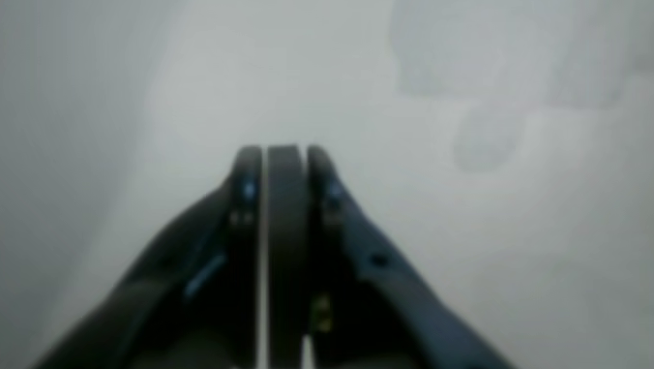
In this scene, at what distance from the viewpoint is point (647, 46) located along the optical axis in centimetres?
18.2

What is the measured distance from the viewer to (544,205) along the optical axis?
177mm

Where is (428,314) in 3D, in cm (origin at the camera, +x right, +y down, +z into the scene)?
(1.4, 1.8, 7.4)

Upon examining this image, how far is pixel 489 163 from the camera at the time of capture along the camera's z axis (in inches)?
7.10

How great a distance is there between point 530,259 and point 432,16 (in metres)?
0.09

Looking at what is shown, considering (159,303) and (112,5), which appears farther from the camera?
(112,5)

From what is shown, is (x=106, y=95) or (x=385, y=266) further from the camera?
(x=106, y=95)

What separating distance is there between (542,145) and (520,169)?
10 mm

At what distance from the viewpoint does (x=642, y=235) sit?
0.17m

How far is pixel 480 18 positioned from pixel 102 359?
6.60 inches

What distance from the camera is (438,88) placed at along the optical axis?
185 mm

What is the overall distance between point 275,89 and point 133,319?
0.427 feet

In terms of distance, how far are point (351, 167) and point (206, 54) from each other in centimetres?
6.7

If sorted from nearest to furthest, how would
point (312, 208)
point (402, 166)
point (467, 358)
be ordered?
point (467, 358) < point (312, 208) < point (402, 166)

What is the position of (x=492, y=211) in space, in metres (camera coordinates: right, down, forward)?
(0.054, 0.009, 0.178)

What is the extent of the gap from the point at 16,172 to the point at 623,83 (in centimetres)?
21.4

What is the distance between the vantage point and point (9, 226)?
0.610 feet

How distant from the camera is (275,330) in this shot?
0.10 m

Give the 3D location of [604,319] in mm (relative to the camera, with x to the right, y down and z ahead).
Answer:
(86, 42, 171)

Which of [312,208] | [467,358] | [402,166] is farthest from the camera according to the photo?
[402,166]

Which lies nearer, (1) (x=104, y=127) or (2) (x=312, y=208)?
(2) (x=312, y=208)

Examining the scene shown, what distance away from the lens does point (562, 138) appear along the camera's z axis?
7.09 inches

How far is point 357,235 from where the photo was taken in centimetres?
9.2
